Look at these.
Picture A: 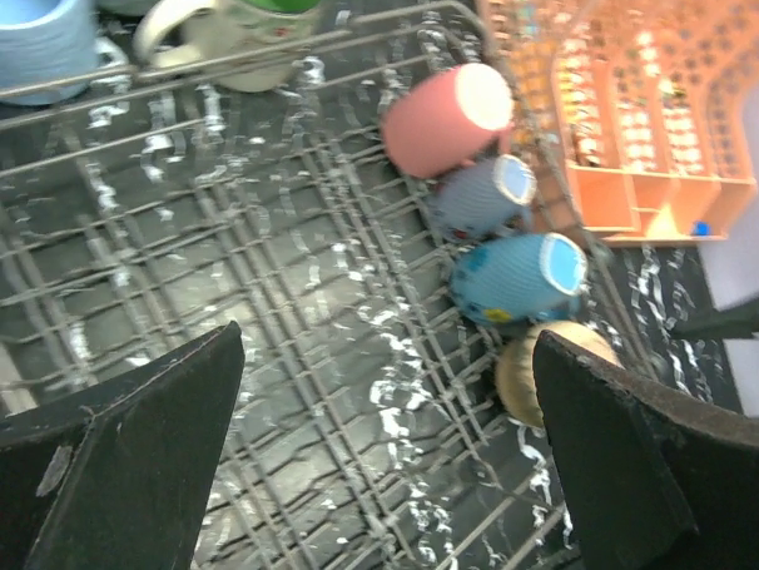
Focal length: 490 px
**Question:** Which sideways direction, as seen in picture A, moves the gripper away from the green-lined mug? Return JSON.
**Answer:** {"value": "right"}

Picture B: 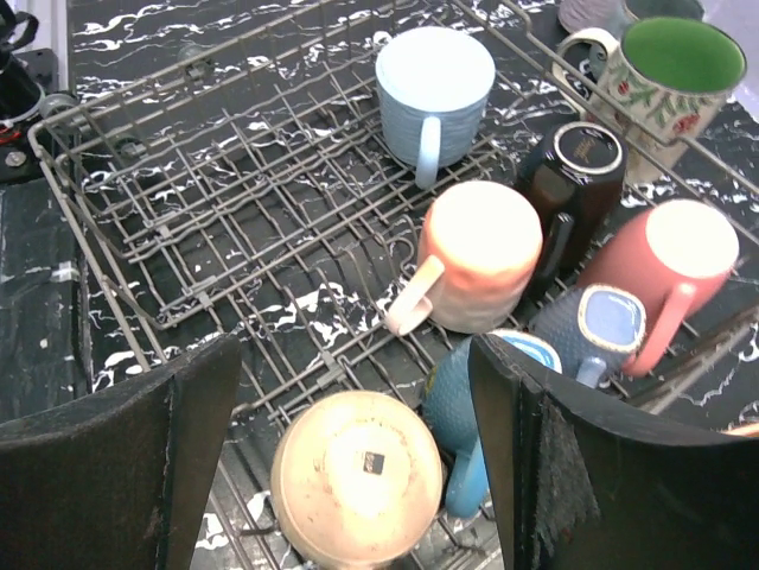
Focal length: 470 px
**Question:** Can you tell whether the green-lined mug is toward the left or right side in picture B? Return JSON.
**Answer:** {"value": "right"}

